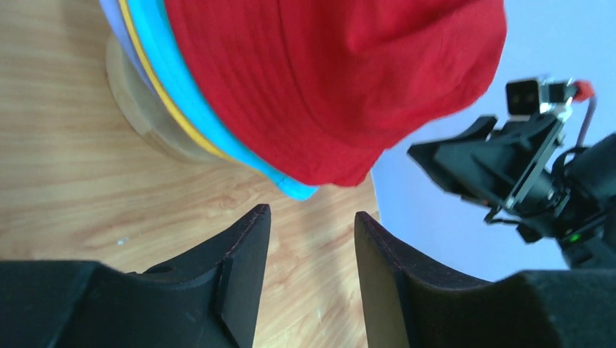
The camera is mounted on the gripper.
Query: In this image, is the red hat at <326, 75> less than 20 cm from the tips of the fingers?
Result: yes
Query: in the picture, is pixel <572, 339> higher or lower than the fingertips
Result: lower
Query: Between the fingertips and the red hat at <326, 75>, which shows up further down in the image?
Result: the fingertips
